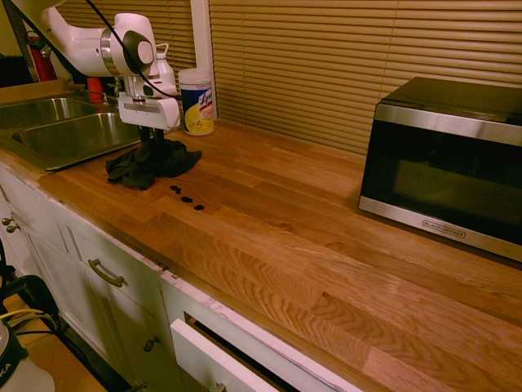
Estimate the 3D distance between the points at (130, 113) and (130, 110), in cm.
0.9
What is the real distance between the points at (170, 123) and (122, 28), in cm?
21.7
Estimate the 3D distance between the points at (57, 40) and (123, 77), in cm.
16.8
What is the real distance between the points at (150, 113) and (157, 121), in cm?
3.0
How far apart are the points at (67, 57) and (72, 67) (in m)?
0.023
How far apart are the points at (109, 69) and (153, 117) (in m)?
0.149
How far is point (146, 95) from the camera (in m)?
0.760
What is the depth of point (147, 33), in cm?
73.7
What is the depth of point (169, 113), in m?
0.770
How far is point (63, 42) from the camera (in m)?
0.625
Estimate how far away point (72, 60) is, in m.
0.661
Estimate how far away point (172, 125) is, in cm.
78.4
